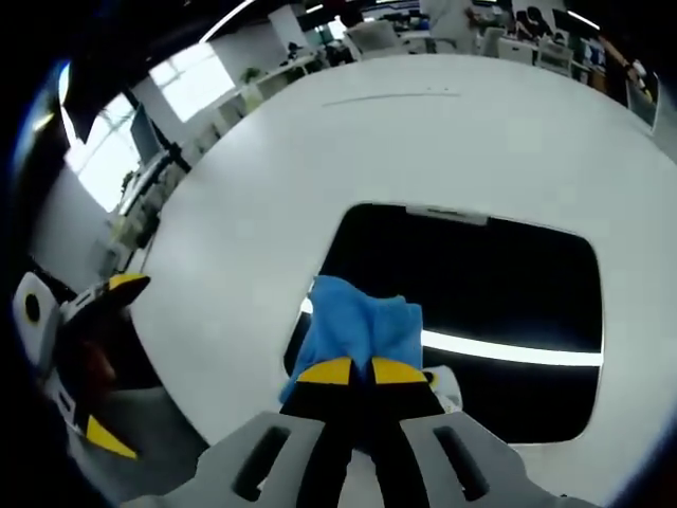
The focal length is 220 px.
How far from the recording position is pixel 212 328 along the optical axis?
0.187 meters

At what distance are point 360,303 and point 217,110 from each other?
5.059 meters

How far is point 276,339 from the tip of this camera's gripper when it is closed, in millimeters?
78

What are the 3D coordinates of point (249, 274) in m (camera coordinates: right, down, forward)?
(-0.101, 0.015, 0.207)

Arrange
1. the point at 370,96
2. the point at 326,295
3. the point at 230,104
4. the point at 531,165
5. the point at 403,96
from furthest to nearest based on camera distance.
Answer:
the point at 230,104, the point at 370,96, the point at 403,96, the point at 531,165, the point at 326,295

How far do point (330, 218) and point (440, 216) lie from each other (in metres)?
0.101

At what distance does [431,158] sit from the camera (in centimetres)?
21.4

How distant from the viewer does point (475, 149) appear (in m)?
0.203

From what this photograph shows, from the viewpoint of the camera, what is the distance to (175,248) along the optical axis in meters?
0.304

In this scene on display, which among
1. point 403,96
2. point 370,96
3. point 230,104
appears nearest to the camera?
point 403,96

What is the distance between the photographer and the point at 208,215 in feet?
1.012

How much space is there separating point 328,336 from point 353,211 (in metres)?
0.119

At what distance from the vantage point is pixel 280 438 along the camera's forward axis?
53 millimetres

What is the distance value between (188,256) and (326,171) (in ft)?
0.774

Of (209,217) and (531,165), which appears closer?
(531,165)

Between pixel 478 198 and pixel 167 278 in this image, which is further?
pixel 167 278

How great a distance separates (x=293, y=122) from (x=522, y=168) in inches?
17.13

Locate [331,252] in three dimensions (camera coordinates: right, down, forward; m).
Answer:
(-0.015, -0.006, 0.183)

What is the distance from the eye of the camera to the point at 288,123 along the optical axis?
16.29 inches

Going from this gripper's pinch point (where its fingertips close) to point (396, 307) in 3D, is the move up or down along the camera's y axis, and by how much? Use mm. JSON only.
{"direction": "up", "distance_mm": 30}

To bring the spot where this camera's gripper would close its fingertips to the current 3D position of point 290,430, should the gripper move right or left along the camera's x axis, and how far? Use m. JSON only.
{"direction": "left", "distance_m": 0.030}

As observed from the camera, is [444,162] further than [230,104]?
No

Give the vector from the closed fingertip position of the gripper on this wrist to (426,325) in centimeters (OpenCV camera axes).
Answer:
(3.7, -1.4, 0.3)

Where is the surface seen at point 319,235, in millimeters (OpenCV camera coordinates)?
(-28, -22, 202)

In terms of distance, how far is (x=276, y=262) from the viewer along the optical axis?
202 millimetres

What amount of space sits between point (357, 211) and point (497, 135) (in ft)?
0.703

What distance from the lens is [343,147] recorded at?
0.275 meters
